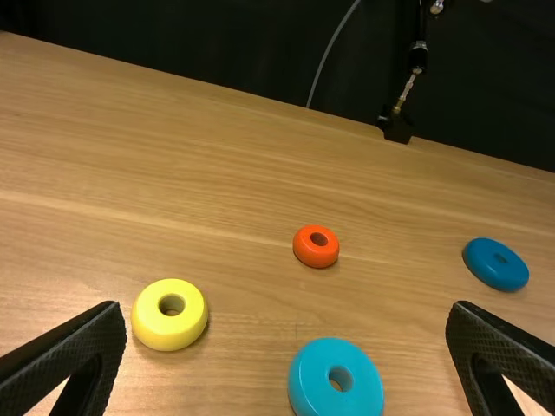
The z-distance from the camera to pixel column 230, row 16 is 23.3 in.
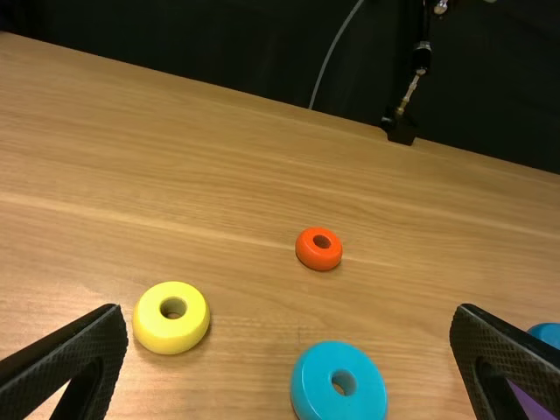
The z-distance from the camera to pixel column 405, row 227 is 15.8 in.
